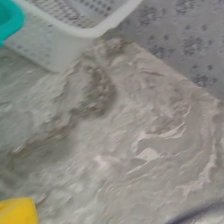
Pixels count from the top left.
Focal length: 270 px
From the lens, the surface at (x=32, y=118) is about 34.5 cm away.
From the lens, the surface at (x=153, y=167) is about 35.6 cm away.
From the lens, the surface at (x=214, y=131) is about 44.9 cm away.
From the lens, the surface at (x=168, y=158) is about 37.4 cm away.
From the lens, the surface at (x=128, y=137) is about 37.6 cm away.
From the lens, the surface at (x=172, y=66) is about 60.8 cm away.
